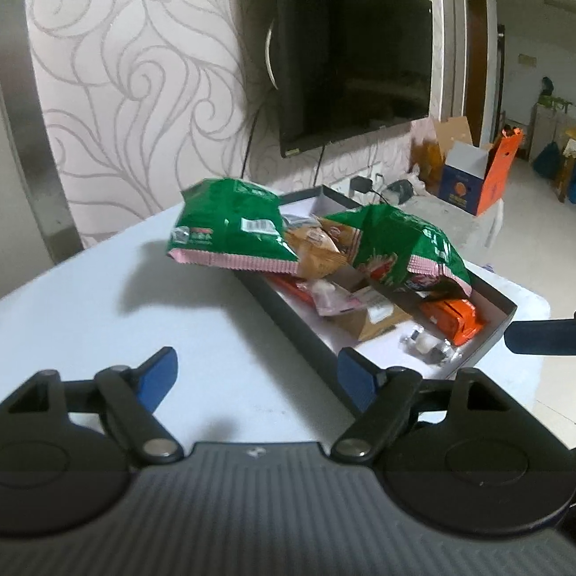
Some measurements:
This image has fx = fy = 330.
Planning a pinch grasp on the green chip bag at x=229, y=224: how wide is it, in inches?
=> Somewhere near 3.5in.
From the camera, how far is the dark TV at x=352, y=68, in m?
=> It's roughly 0.698m from the lens.
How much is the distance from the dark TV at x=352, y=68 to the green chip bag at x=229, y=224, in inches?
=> Close to 27.8in.
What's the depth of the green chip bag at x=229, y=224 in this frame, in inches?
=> Approximately 10.2in.
